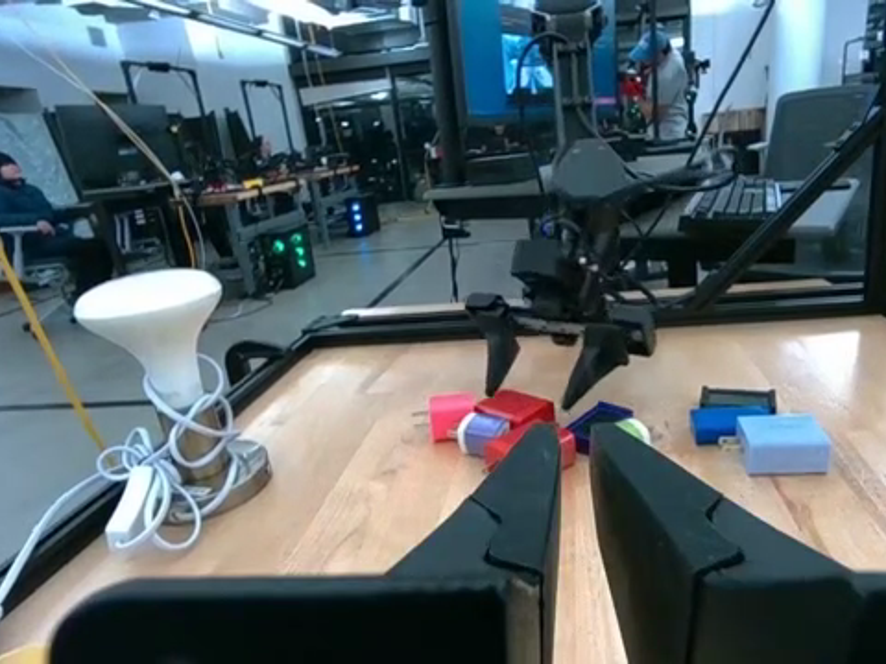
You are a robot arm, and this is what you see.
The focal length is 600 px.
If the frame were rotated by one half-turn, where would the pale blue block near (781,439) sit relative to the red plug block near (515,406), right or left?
left
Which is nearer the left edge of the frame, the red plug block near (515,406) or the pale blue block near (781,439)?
the red plug block
